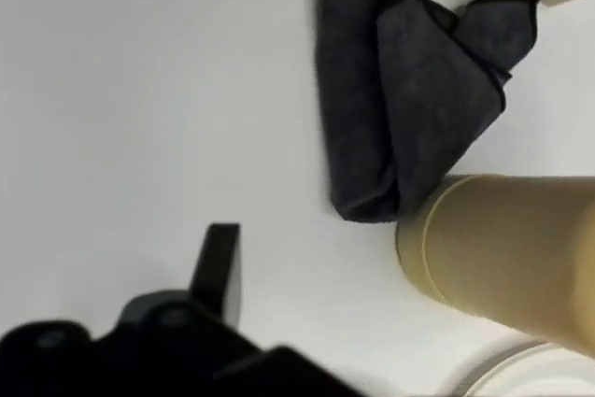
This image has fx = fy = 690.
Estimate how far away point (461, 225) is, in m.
0.398
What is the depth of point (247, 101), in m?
0.459
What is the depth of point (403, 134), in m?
0.445
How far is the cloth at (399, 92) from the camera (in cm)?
46.3
